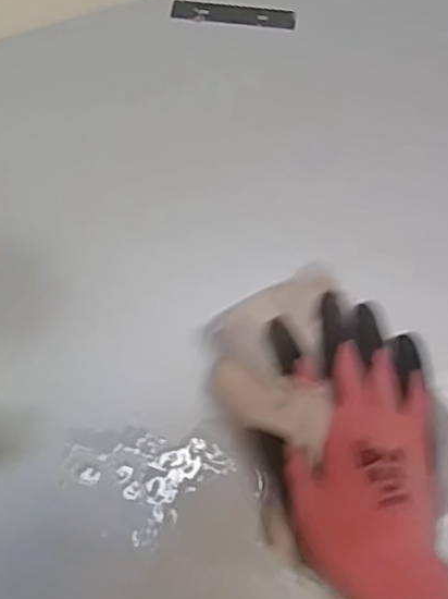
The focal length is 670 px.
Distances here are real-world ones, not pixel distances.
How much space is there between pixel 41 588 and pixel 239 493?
0.443 feet

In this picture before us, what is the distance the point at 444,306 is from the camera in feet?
2.195

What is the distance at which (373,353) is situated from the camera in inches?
16.72

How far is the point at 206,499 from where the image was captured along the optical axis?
1.430ft

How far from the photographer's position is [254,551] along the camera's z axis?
42.6 cm

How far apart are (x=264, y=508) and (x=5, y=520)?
0.536ft

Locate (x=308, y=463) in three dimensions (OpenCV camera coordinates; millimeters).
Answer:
(44, 85, 382)

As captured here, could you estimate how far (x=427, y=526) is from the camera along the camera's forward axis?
15.64 inches

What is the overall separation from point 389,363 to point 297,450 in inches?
3.30

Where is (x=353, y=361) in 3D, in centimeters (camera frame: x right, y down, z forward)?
(7.7, 3.4, 42.0)

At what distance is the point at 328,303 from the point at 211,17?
25.6 centimetres

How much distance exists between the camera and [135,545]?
1.433 feet

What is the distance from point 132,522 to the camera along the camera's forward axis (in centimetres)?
44.0

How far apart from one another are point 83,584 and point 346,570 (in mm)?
166

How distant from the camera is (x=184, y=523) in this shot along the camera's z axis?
43.6 centimetres

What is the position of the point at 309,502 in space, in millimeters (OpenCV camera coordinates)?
(43, 103, 377)

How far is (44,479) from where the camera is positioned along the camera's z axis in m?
0.447

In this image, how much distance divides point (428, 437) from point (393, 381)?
0.036 meters
